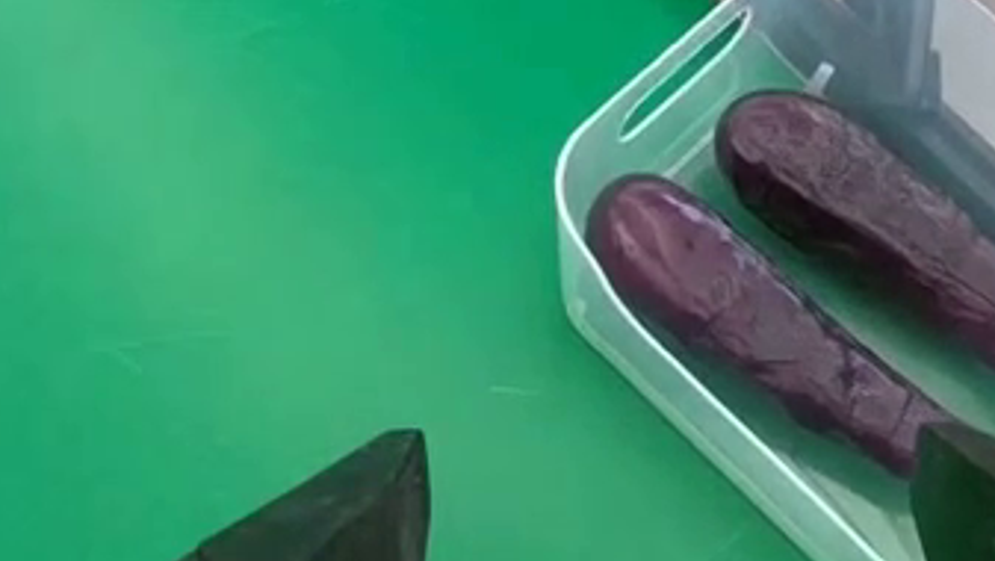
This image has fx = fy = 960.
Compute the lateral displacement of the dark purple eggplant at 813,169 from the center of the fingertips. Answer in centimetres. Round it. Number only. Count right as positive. +7
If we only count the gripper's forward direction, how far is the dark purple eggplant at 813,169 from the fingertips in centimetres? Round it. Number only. 20
